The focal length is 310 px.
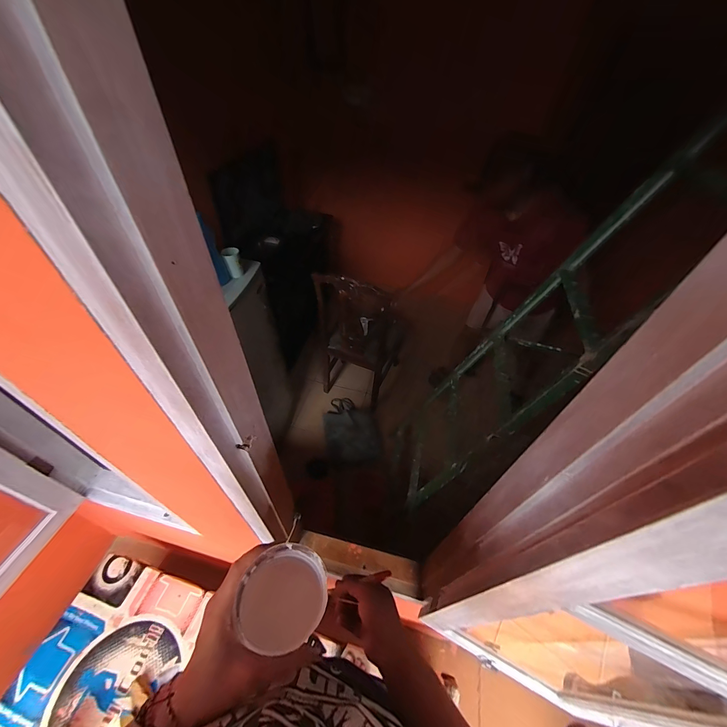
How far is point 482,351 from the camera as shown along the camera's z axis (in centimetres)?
118.7

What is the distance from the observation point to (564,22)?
98.2cm

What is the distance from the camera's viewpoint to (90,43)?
17.4cm

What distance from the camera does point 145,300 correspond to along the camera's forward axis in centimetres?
24.8

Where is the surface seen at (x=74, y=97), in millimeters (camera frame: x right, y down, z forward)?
(-162, -149, 174)

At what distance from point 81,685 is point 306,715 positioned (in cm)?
131.1

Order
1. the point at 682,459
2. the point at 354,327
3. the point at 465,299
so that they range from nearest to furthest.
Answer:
the point at 682,459, the point at 354,327, the point at 465,299

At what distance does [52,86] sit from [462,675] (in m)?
1.91

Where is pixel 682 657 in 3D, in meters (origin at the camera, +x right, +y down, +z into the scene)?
(0.325, 0.299, 0.315)

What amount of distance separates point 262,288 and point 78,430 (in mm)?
797

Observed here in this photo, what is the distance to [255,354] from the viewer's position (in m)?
1.38

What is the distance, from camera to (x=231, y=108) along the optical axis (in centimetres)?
138.0

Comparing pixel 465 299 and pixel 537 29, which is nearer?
pixel 537 29

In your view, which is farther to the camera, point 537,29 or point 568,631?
point 537,29

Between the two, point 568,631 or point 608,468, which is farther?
point 568,631

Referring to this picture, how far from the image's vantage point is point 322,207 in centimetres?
210.4

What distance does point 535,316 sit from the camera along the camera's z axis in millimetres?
1602

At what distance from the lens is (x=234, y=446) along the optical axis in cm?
44.7

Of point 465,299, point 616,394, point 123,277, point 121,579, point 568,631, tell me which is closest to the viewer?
point 123,277

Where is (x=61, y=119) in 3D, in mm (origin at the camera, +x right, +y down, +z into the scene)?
(-172, -139, 176)

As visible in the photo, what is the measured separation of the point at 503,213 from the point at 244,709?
162.5cm

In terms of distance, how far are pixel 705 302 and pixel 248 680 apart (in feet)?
1.52

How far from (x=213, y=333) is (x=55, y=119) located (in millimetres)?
187
